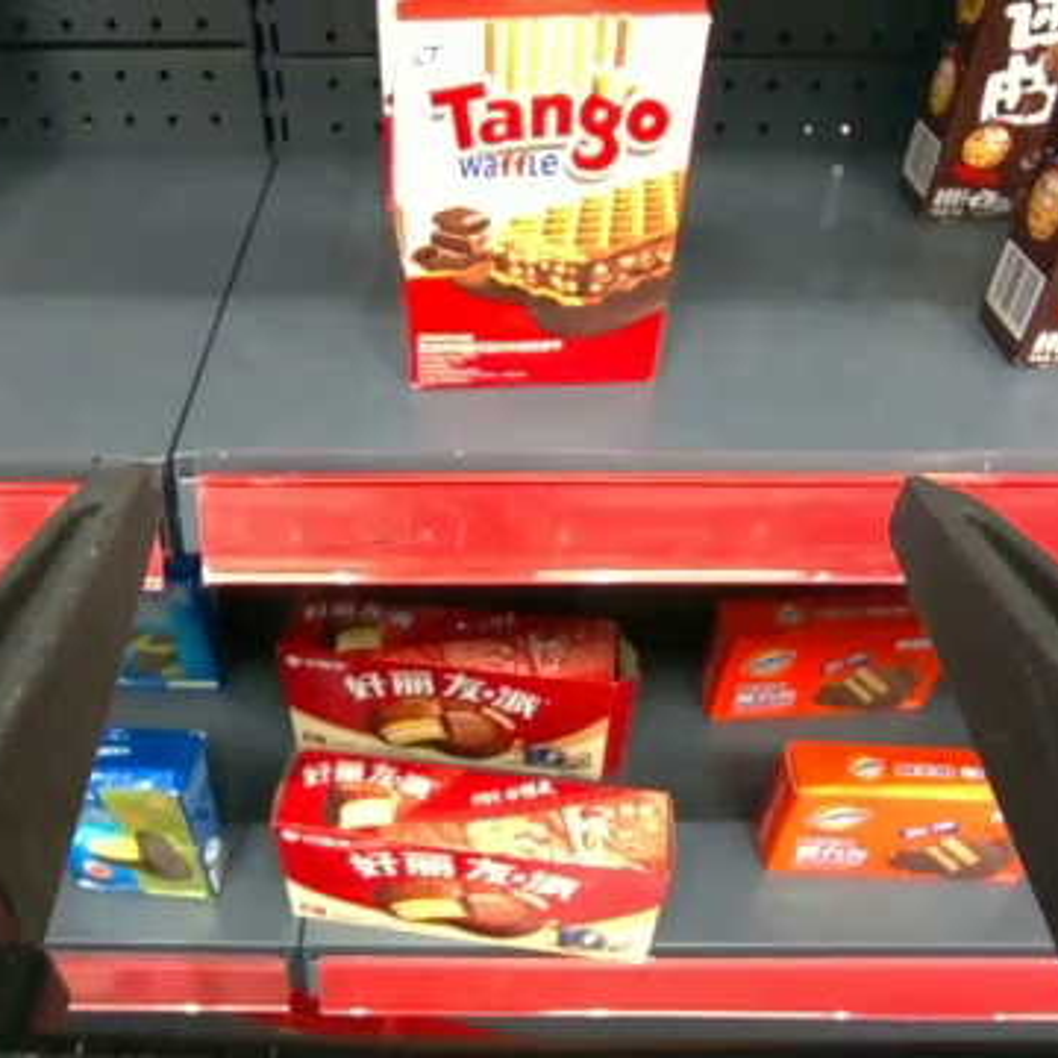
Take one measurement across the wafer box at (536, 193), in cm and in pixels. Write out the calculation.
True span ~ 9.7 cm
Edges: (392, 193), (683, 193)
Span in the image = 683 - 392 = 291 px
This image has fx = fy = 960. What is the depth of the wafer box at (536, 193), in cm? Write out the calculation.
Distance = focal length * true span / span in the image = 960 * 9.7 / 291 = 32.0 cm
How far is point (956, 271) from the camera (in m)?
0.435
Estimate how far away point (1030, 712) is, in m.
0.095
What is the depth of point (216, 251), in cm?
45.7
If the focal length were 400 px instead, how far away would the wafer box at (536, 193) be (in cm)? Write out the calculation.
Distance = focal length * true span / span in the image = 400 * 9.7 / 291 = 13.3 cm
